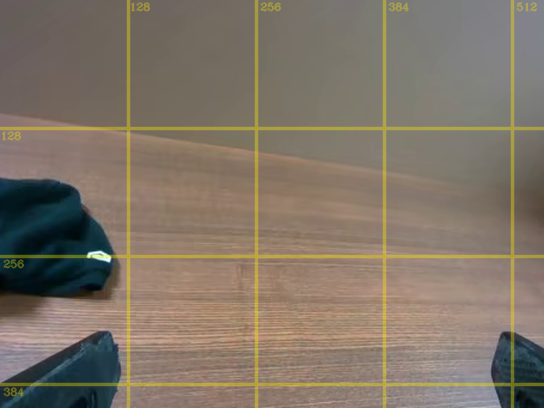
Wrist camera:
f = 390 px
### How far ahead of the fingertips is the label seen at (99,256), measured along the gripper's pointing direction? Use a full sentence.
Along the gripper's pointing direction, the label seen at (99,256) lies ahead of the fingertips by 7.6 inches.

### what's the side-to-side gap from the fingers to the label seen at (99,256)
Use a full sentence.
For the fingers to line up with the label seen at (99,256), the hand should shift 6.7 inches left.

